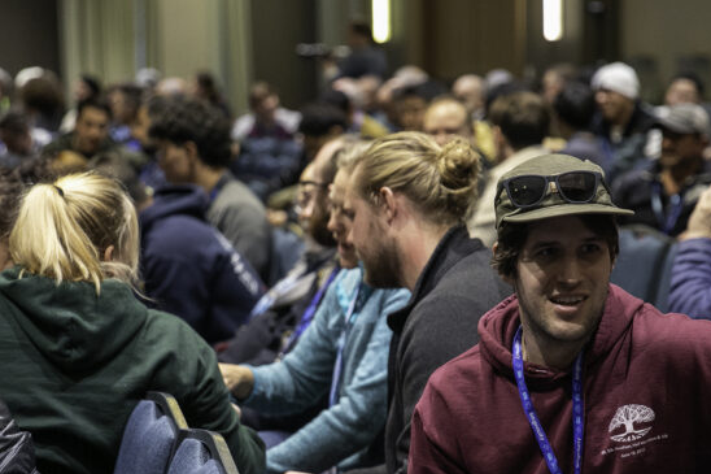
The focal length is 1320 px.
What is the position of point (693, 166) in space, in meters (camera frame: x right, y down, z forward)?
(1.38, -0.28, 5.50)

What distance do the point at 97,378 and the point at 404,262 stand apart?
0.77m

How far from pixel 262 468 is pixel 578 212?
120cm

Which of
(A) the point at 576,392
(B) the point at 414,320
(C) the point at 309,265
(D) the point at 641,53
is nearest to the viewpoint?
(A) the point at 576,392

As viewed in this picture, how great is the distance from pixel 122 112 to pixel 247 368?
684 cm

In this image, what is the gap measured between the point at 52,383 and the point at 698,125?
3.45 meters

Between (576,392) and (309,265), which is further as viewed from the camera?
(309,265)

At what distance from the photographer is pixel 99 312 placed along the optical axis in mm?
2722

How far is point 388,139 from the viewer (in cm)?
320

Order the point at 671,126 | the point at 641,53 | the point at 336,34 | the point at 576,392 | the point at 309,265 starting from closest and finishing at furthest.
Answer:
the point at 576,392, the point at 309,265, the point at 671,126, the point at 641,53, the point at 336,34

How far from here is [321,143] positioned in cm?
750

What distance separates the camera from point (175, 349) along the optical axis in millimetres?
2833

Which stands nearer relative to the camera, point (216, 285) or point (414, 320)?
point (414, 320)

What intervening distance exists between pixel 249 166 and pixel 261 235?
559 cm

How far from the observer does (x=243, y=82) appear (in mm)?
16785

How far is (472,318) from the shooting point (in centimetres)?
278

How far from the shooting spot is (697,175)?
5326 mm

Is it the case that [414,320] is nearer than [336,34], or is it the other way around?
[414,320]

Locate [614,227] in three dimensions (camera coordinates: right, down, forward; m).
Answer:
(0.48, -0.02, 2.47)

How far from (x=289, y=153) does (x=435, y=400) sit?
9.08 m

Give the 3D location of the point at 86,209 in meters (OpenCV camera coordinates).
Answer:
(-0.63, -0.06, 3.08)

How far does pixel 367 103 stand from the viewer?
1254cm

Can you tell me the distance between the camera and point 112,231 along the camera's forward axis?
10.3 ft
